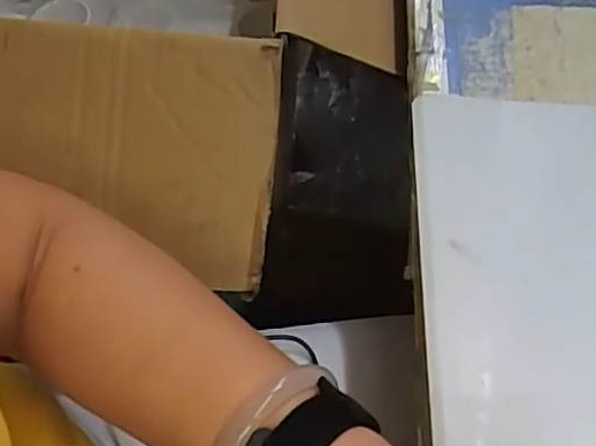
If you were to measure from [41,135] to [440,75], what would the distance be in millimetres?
250

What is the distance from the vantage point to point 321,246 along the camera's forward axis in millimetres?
832

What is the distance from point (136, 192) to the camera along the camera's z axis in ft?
1.310

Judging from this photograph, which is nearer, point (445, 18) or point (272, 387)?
point (272, 387)

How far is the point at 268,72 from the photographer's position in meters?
0.397

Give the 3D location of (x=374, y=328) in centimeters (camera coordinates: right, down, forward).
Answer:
(6.4, 8.7, 52.8)

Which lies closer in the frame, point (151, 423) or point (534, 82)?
point (151, 423)

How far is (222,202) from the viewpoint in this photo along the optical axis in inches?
15.75

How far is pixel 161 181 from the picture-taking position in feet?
1.303

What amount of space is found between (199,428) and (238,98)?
0.207 m

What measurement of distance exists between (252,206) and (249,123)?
0.170ft

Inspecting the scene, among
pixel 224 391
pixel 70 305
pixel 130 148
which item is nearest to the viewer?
pixel 224 391

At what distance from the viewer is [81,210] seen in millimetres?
312

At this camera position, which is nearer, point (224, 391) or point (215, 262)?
point (224, 391)

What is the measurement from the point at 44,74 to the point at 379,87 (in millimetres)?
503

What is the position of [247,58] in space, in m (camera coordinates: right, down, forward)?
(-0.030, -0.102, 0.397)

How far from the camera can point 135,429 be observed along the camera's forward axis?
0.985ft

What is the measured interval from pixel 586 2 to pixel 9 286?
401 mm

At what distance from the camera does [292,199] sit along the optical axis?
0.819 m

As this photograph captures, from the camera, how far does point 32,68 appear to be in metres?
0.386

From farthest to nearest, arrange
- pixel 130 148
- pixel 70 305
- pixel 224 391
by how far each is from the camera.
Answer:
1. pixel 130 148
2. pixel 70 305
3. pixel 224 391

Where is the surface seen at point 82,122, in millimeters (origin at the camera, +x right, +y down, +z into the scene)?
(-129, -61, 397)

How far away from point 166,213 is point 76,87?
90mm
